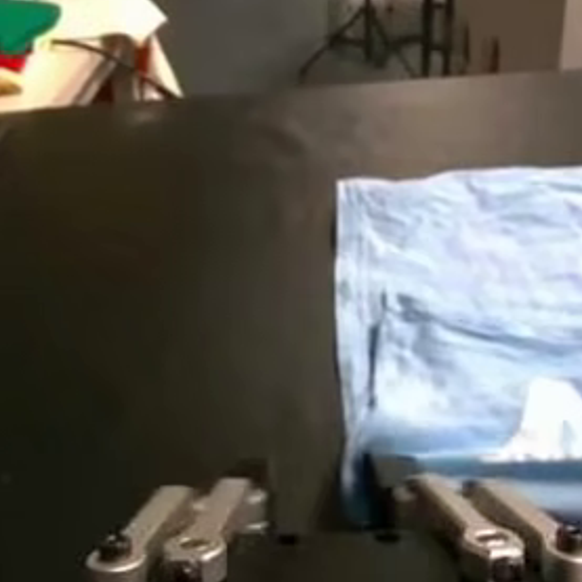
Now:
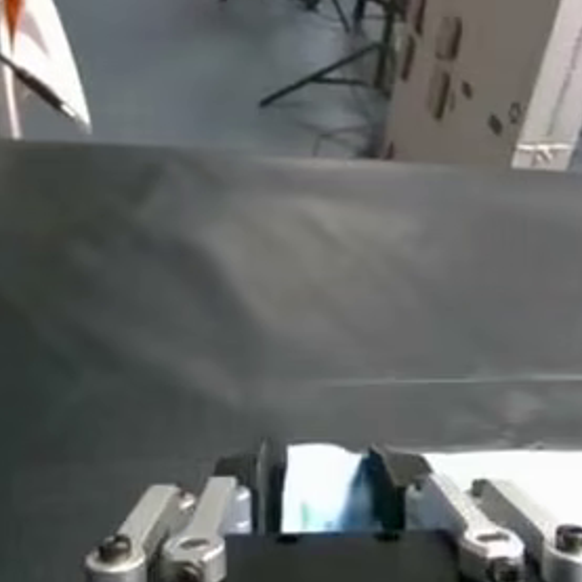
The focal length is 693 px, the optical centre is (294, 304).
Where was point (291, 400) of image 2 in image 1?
[327, 167]
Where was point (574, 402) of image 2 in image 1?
[483, 156]
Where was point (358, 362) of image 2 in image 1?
[363, 153]
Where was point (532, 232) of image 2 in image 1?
[476, 99]
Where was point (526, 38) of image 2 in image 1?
[547, 39]
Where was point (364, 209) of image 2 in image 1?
[373, 101]
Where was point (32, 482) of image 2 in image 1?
[206, 198]
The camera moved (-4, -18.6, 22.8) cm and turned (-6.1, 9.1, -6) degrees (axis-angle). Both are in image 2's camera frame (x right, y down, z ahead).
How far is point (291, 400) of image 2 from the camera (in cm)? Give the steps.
Match in image 1: (327, 167)
Lens distortion: small
With the camera's turn undone = (327, 167) rotated by (6.1, -9.1, 6) degrees = (235, 86)
Disparity in y = 86 − 400 = -314 px
Pixels from centre = 86 − 304 = -218 px
Depth = (focal length × move down − pixels from centre × move ahead) ÷ disparity = (693 × (-18.6) − (-218) × 22.8) ÷ (-314) = (-12889.8 − (-4970.4)) ÷ (-314) = -7919.4 ÷ (-314) = 25.2 cm
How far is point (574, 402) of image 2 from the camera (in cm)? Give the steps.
Match in image 1: (483, 156)
Lens distortion: small
With the camera's turn undone = (483, 156) rotated by (6.1, -9.1, 6) degrees = (390, 98)
Disparity in y = 98 − 402 = -304 px
Pixels from centre = 98 − 304 = -206 px
Depth = (focal length × move down − pixels from centre × move ahead) ÷ disparity = (693 × (-18.6) − (-206) × 22.8) ÷ (-304) = (-12889.8 − (-4696.8)) ÷ (-304) = -8193 ÷ (-304) = 27.0 cm
